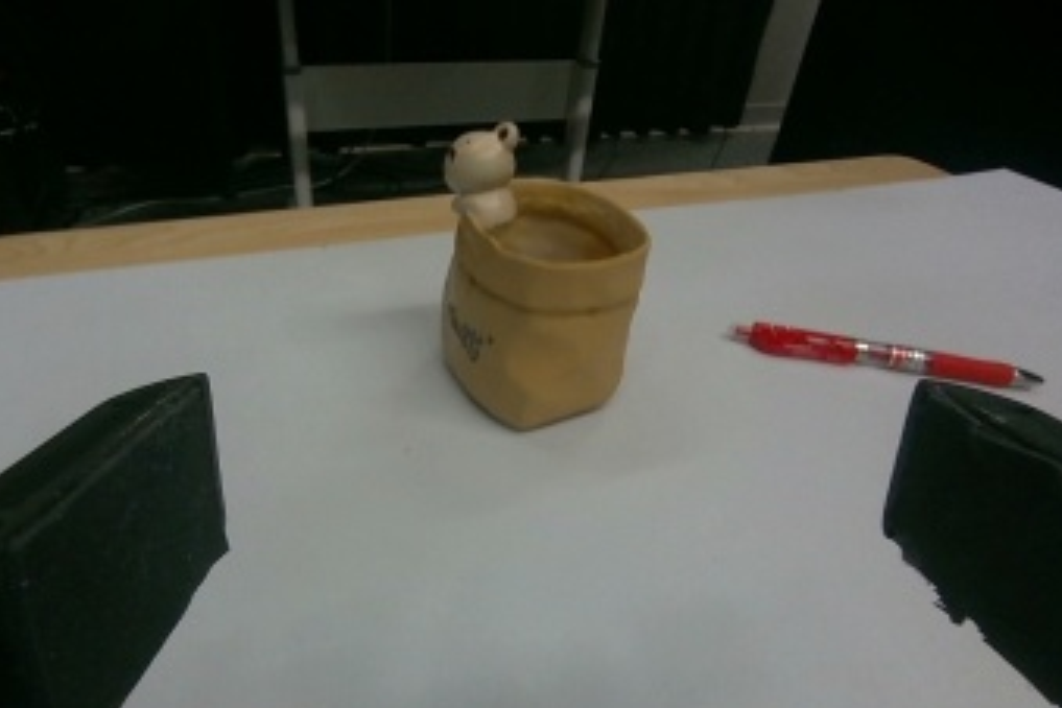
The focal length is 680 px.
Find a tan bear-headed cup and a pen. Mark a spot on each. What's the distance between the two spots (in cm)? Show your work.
Tan bear-headed cup: pixel (546, 274), depth ≈ 23.7 cm
Pen: pixel (781, 339), depth ≈ 33.8 cm
Gap across the image ≈ 12.7 cm
Depth gap = 33.8 − 23.7 = 10.1 cm
Straight-line distance = √(gap across the image² + depth gap²) = √(12.7² + 10.1²) = 16.2 cm
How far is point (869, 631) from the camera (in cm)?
21.8
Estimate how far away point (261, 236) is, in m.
0.444
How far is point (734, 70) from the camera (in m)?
2.339
